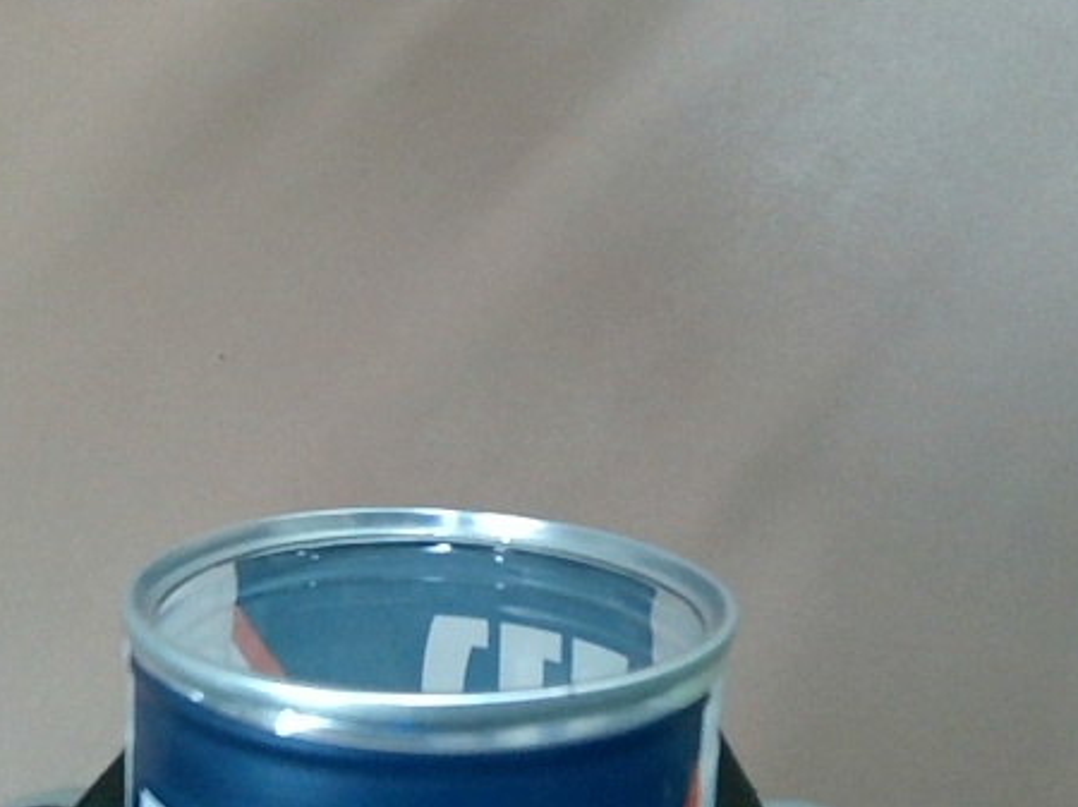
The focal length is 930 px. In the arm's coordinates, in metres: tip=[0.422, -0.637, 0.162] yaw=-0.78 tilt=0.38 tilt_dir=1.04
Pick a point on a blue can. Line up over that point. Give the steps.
Blue can: at (422, 789)
Spot straight below the gripper: (440, 765)
Gap right in the image: about 0.011 m
Gap up in the image: about 0.005 m, after correcting for the viewing angle (in raw pixels, the point is below the landing spot)
Image right, in the arm's axes = (cos(yaw), sin(yaw)) = (cos(-0.78), sin(-0.78)) = (0.711, -0.703)
Image up, in the arm's axes = (-sin(yaw), cos(yaw)) = (0.703, 0.711)
Move = gap right * image right + gap up * image up = 0.011 * (0.711, -0.703) + 0.005 * (0.703, 0.711) = (0.011, -0.004) m
Goal = tip + move = (0.422, -0.637) + (0.011, -0.004) = (0.433, -0.641) m
Length of the move = sqrt(0.011^2 + (-0.004)^2) = 0.012 m
Lined up already (within 0.02 m)? 0.012 < 0.02, so yes
